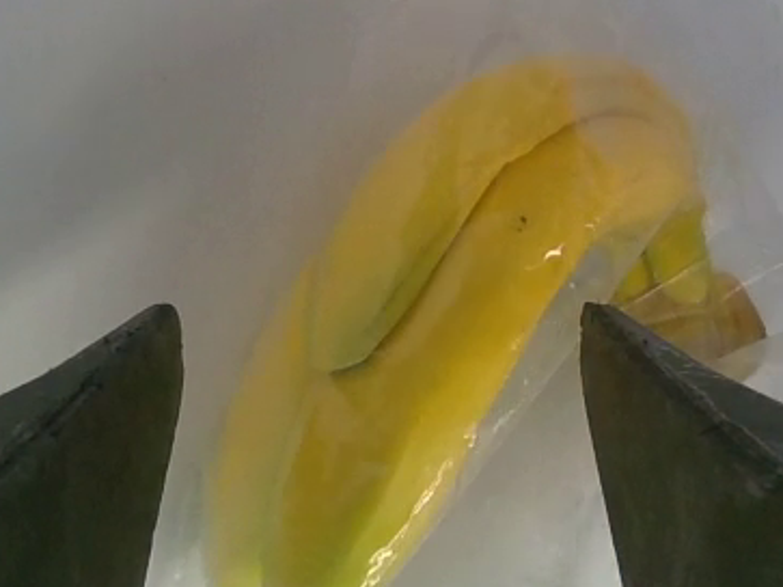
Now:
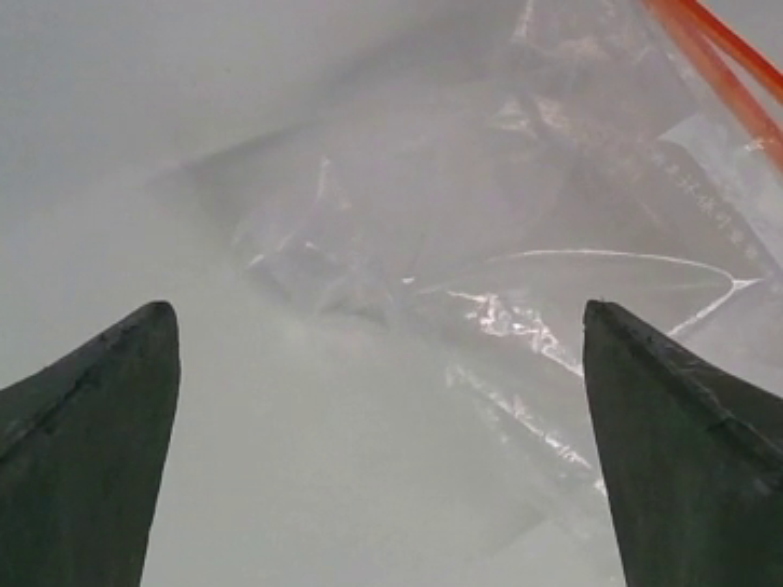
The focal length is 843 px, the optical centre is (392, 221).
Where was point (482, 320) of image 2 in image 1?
hidden
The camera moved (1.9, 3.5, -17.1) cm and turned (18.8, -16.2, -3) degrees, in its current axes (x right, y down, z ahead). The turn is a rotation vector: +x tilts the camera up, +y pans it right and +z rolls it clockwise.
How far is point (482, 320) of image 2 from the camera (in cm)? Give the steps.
Same point in image 1: hidden, so can't triangulate
Depth ≈ 38.0 cm
